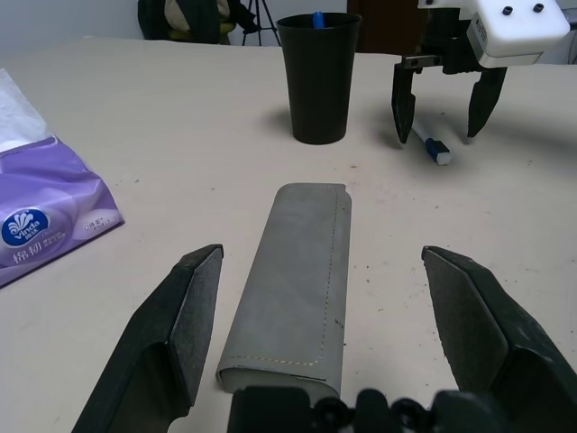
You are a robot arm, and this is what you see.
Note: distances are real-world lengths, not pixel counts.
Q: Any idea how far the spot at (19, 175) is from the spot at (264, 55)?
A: about 55.9 cm
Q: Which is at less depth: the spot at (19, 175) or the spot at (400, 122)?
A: the spot at (19, 175)
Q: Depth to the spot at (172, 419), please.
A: about 8.3 cm
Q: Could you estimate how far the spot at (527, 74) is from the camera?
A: about 51.6 cm
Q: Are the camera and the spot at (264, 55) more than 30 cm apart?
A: yes
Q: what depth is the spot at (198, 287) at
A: about 9.8 cm
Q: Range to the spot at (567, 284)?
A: about 21.4 cm
